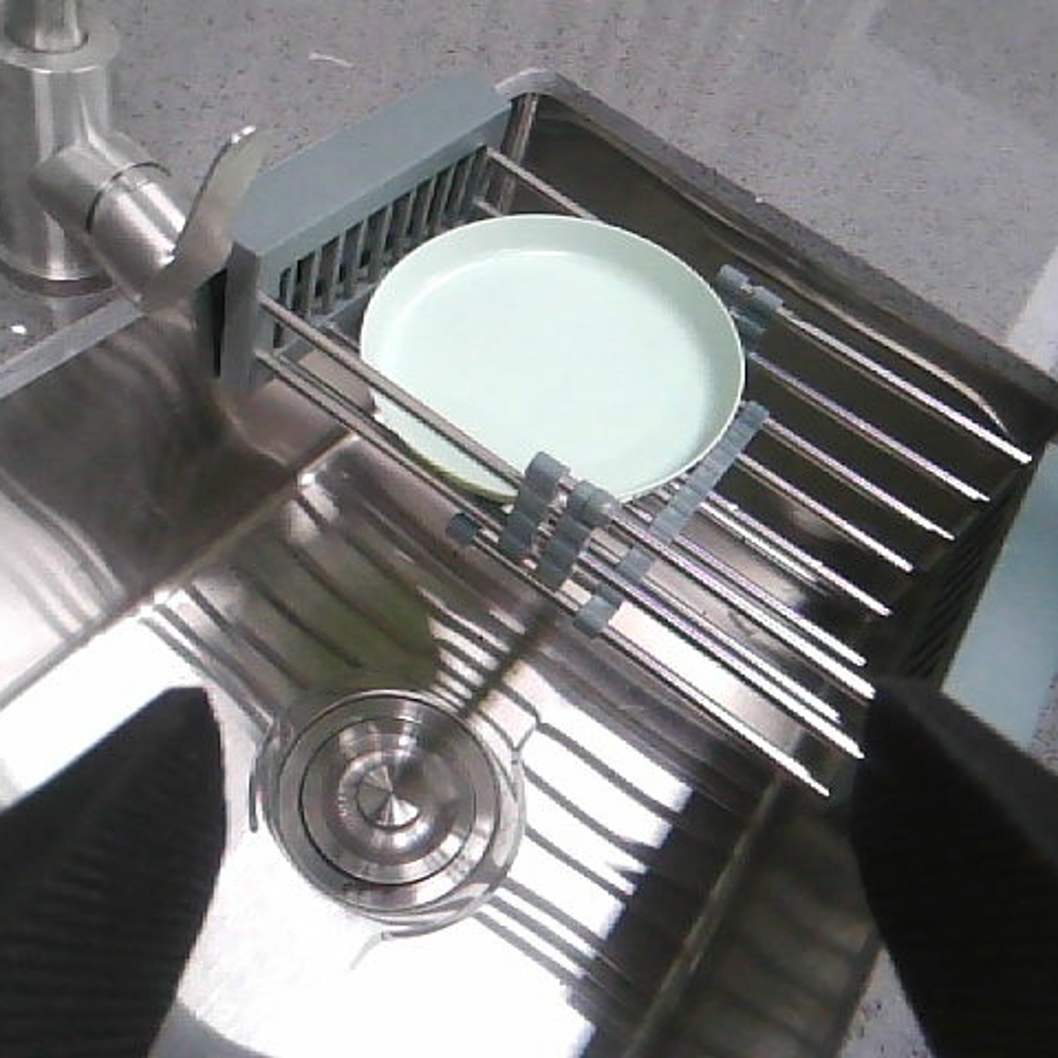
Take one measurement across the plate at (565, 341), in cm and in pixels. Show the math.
Real size ≈ 17.7 cm
Edges: (425, 245), (712, 442)
Size in pixels = √((712 − 425)² + (442 − 245)²) = 348 px
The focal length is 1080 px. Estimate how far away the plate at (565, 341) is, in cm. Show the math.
Depth = focal length × real size / size in pixels = 1080 × 17.7 / 348 = 54.9 cm
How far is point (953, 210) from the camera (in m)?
0.629
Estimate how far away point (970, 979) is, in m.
0.093
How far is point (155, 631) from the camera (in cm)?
55.1
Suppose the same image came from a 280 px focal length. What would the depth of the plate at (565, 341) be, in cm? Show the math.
Depth = focal length × real size / size in pixels = 280 × 17.7 / 348 = 14.2 cm
